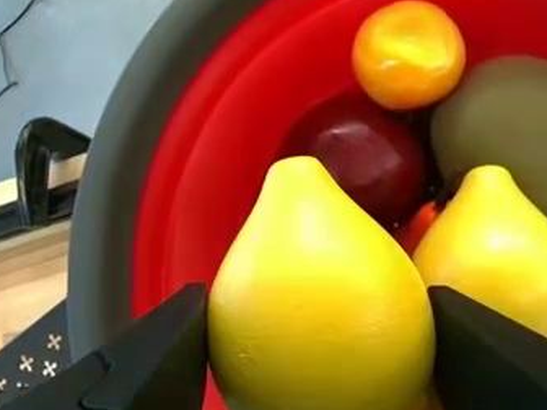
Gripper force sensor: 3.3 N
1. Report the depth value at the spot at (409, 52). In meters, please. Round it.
0.15 m.
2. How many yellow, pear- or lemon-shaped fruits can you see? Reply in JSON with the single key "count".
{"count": 2}
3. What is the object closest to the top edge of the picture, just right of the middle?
A small, shiny orange fruit
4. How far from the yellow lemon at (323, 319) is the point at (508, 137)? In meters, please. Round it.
0.09 m.
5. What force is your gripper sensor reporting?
My gripper force sensor reports 3.3 N.
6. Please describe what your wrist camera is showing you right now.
My dark gripper fingers are on either side of a big yellow fruit, above a round container that is red inside with a grey rim. Other fruits lie inside it, including another yellow one, a dark red one, a small orange one and a brownish-green one. Outside the container on the left are a grey surface, some light wood and a dark cloth with a pale pattern.
